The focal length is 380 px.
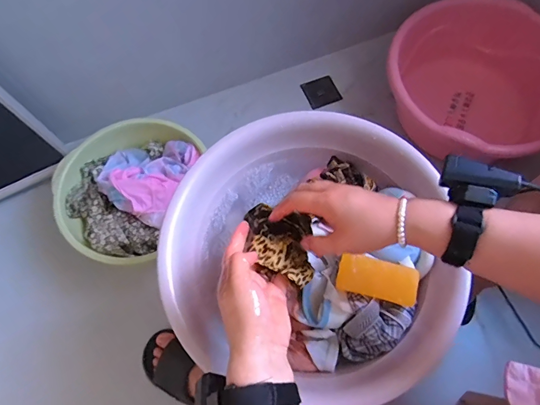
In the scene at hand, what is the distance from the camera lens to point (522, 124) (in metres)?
1.123

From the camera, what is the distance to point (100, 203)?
887 millimetres

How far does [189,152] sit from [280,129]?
38.9 cm

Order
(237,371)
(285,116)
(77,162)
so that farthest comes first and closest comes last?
(77,162), (285,116), (237,371)

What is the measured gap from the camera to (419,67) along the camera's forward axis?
1238 mm

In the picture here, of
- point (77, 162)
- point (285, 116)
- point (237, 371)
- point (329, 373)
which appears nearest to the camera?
point (237, 371)

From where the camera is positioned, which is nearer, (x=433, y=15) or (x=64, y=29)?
(x=64, y=29)

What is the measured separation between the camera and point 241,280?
1.224 feet

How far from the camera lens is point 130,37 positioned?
101.1cm

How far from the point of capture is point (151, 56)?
1.049 metres

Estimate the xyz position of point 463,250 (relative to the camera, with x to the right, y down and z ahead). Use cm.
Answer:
(17.9, 4.4, 34.1)

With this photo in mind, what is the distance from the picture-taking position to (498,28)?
0.991 meters

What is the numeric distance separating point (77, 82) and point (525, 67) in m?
1.209

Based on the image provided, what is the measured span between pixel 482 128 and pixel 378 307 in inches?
39.84

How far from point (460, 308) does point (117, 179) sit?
717mm

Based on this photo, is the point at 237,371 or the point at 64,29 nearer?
the point at 237,371

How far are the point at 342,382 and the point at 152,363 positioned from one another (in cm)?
51.8

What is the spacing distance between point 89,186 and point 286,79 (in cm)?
62.2

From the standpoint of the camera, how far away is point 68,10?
943 millimetres

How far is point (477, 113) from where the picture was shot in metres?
1.217

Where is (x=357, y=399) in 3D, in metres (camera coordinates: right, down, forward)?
(0.104, 0.232, 0.443)

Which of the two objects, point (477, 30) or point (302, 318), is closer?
point (302, 318)

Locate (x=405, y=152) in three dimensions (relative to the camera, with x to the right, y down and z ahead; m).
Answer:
(0.200, -0.074, 0.549)
